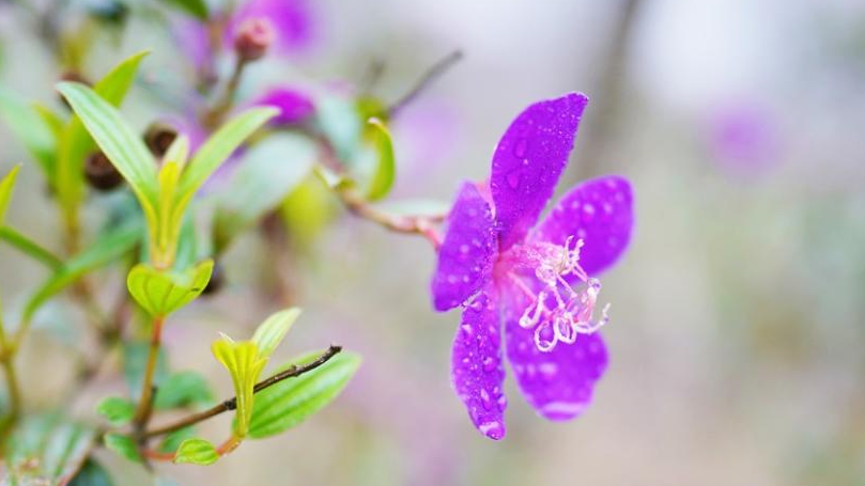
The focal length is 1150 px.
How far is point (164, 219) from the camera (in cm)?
16.7
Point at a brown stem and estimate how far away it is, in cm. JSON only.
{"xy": [256, 388], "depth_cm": 16.3}
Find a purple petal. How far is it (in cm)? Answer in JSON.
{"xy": [531, 162], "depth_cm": 17.5}
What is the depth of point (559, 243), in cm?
19.3
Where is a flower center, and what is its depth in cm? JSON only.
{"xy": [554, 292], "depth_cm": 18.4}
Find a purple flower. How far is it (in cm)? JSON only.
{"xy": [531, 270], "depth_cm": 18.9}
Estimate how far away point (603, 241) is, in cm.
19.4
